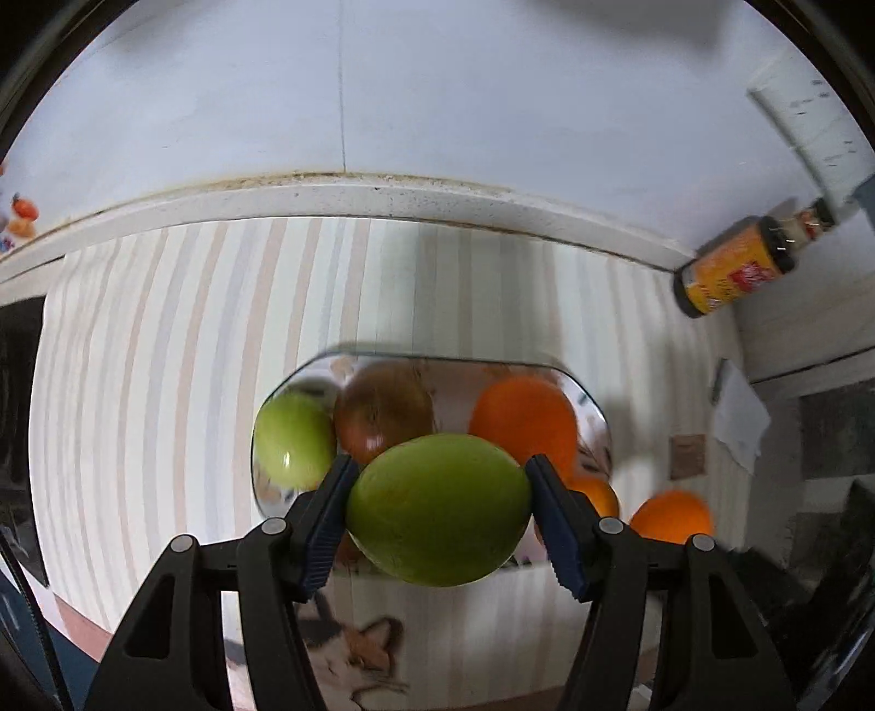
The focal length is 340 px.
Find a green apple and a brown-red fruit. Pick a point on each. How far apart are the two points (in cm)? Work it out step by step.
Green apple: pixel (293, 438), depth ≈ 17.7 cm
Brown-red fruit: pixel (383, 411), depth ≈ 18.7 cm
Difference in the image plane ≈ 5.5 cm
Depth difference = 18.7 - 17.7 = 1.0 cm
Distance = √(difference in the image plane² + depth difference²) = √(5.5² + 1.0²) = 5.6 cm
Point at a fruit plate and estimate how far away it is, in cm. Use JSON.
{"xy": [595, 413], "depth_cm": 25.2}
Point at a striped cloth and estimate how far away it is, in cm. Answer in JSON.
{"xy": [164, 383], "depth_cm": 21.9}
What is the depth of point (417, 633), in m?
0.21
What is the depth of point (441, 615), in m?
0.22
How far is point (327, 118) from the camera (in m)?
0.18
